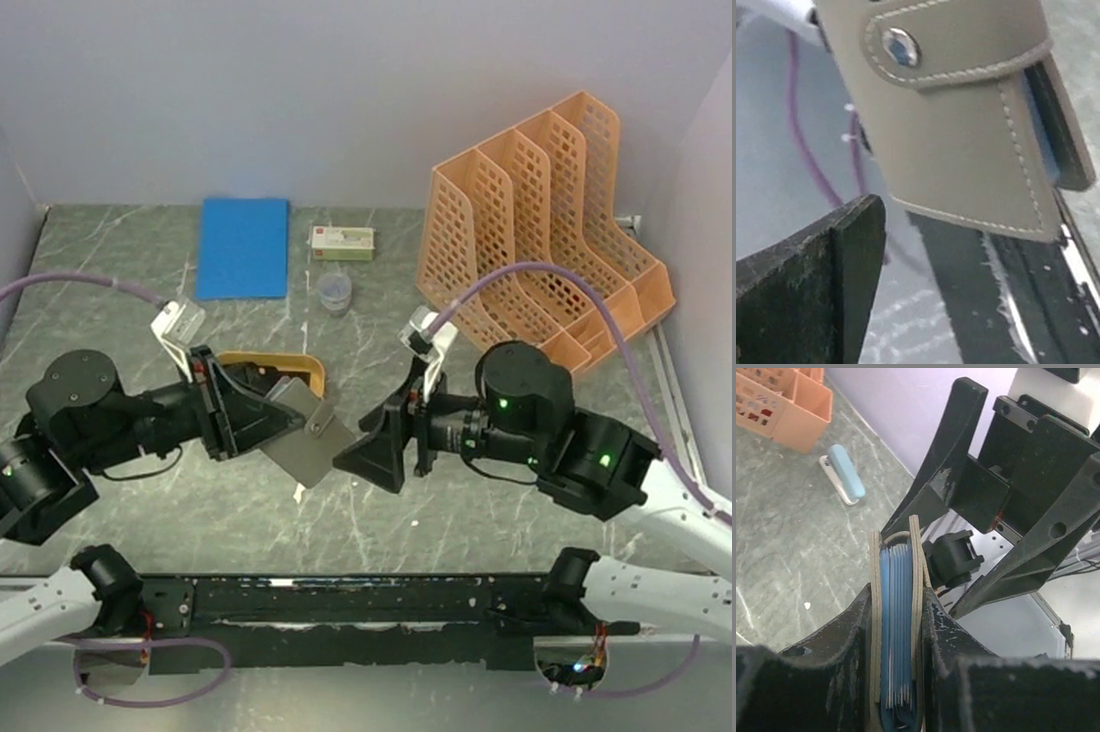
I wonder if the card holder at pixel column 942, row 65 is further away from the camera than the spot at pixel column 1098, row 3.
No

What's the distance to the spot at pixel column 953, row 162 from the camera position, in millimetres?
151 mm.

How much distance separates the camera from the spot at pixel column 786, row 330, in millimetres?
The depth is 106 mm.

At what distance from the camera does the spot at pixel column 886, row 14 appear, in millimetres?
141 mm.

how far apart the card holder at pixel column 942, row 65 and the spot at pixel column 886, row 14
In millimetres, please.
Looks like 18 mm.

